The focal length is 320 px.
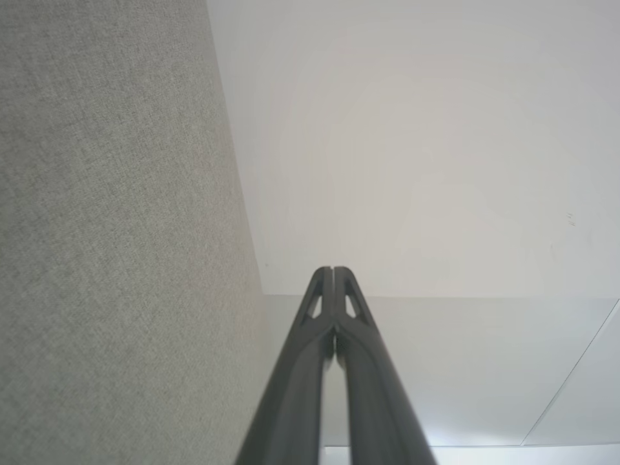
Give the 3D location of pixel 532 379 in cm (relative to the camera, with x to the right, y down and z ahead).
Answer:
(63.9, 42.5, 86.1)

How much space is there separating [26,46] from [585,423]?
59.49 inches

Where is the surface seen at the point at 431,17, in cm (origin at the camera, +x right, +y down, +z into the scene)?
(18.2, -32.4, 44.9)

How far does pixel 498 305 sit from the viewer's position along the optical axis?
0.72 m

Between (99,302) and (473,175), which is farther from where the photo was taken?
(473,175)

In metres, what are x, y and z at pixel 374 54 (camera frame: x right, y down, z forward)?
(0.103, -0.287, 0.494)

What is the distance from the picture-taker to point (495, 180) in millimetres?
554

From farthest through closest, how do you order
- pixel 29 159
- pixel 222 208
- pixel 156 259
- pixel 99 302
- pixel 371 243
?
pixel 371 243 → pixel 222 208 → pixel 156 259 → pixel 99 302 → pixel 29 159

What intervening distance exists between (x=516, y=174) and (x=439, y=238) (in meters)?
0.19

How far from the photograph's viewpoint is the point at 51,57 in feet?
0.47

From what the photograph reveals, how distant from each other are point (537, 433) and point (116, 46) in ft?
4.83

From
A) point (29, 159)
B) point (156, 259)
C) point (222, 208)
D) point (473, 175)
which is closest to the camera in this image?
point (29, 159)

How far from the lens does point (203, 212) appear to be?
0.958 feet

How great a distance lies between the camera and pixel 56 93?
14.9 cm

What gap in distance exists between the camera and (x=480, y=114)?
49.9cm

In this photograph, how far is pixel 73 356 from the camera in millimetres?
163

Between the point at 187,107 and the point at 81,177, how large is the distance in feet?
0.42

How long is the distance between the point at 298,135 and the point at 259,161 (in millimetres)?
95

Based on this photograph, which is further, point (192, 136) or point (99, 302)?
point (192, 136)

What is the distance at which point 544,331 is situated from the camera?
749 millimetres

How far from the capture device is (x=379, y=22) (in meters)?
0.47

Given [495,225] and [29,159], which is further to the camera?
[495,225]

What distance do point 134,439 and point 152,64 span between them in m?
0.24
